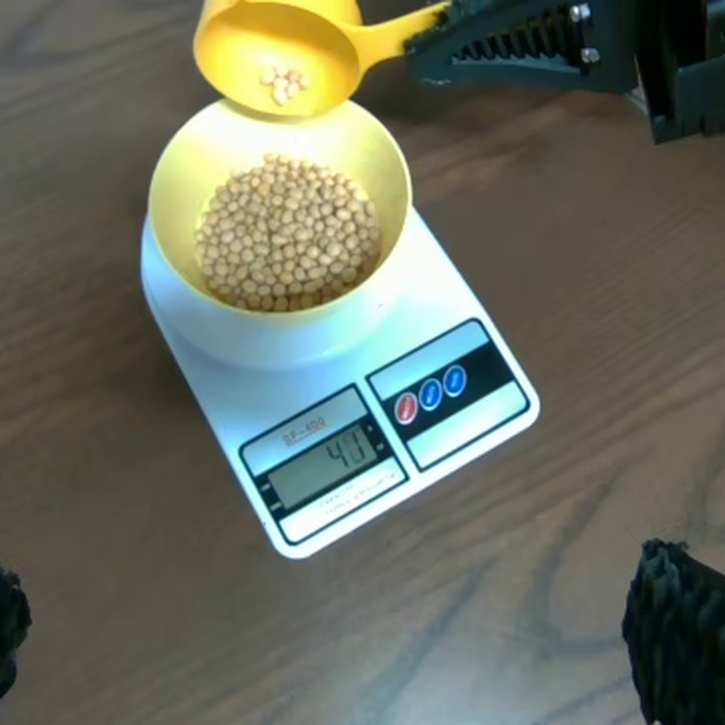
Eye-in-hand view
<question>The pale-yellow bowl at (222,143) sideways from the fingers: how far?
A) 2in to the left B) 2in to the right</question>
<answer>A</answer>
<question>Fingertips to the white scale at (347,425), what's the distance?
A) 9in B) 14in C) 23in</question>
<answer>A</answer>
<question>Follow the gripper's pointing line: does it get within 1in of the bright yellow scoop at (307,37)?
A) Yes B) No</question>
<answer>B</answer>
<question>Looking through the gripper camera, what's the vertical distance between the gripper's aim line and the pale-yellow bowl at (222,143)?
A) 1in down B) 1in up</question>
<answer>B</answer>
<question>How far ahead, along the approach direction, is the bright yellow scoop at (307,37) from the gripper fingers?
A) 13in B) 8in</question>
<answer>B</answer>
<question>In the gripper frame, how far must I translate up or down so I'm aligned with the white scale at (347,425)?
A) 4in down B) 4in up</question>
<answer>A</answer>
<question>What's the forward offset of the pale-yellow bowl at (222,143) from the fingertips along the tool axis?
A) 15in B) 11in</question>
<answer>B</answer>
